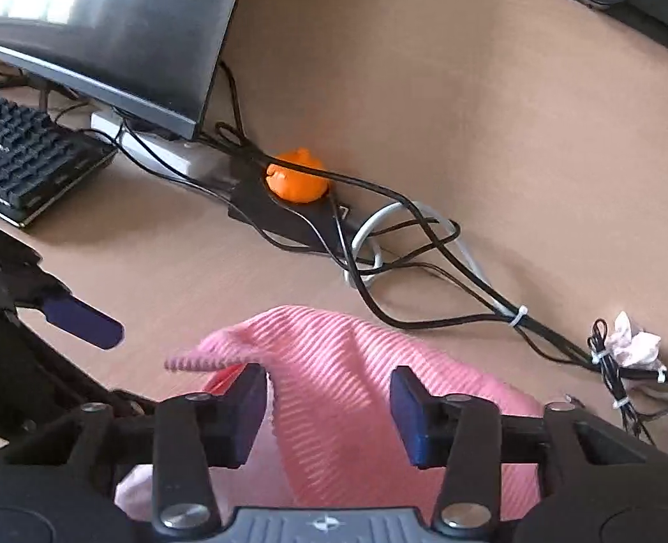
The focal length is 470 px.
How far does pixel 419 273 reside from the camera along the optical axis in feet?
1.53

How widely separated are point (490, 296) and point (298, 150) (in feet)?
0.72

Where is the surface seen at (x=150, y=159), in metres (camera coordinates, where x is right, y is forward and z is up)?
(-0.198, 0.476, 0.121)

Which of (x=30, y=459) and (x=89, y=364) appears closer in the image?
(x=30, y=459)

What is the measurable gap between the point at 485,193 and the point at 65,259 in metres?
0.37

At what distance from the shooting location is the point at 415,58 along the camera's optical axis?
39.2 cm

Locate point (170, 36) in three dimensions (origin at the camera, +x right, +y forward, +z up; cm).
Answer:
(-13.5, 34.4, 19.5)

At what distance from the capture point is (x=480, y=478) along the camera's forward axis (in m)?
0.07

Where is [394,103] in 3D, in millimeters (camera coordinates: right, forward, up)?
(56, 419, 156)

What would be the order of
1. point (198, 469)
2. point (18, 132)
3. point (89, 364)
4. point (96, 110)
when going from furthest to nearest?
point (96, 110)
point (18, 132)
point (89, 364)
point (198, 469)

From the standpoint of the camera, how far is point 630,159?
340mm

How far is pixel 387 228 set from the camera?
454 millimetres

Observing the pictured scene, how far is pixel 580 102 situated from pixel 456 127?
115mm

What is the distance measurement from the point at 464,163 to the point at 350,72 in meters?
0.14

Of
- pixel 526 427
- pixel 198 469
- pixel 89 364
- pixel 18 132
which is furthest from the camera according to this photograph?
pixel 18 132

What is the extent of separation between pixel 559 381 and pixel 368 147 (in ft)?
0.93

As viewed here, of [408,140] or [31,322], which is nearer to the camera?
[31,322]

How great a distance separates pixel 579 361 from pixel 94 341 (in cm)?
39.0

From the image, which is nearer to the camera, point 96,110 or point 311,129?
point 311,129

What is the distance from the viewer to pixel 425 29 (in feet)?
1.24

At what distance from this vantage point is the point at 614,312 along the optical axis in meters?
0.40

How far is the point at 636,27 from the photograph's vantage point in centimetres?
28.8

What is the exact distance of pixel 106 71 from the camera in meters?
0.38
